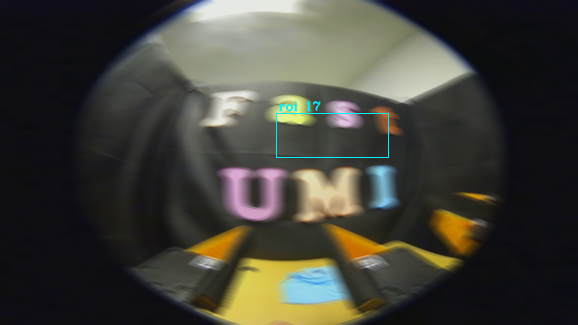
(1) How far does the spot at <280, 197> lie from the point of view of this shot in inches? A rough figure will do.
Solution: 26 inches
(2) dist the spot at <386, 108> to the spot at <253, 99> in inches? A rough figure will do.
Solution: 38 inches
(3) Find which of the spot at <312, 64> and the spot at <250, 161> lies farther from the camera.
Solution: the spot at <312, 64>
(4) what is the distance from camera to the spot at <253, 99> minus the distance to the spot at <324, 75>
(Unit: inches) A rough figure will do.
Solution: -49 inches
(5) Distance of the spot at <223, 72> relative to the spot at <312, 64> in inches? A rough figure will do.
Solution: 56 inches
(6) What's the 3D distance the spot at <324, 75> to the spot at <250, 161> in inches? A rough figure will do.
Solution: 94 inches
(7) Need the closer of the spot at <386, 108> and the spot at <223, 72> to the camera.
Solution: the spot at <386, 108>
